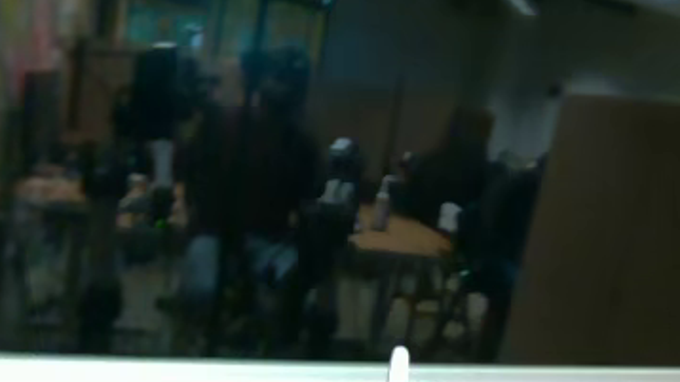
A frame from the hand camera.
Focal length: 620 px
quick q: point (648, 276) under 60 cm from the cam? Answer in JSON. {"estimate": false}
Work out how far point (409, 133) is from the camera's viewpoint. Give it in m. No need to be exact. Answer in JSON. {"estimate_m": 0.68}
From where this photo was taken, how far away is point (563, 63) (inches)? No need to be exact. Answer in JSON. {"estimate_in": 29}
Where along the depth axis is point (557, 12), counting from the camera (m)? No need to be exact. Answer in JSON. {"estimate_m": 0.72}
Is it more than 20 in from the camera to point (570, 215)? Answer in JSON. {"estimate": true}
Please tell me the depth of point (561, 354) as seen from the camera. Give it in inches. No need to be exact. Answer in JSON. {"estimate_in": 31}
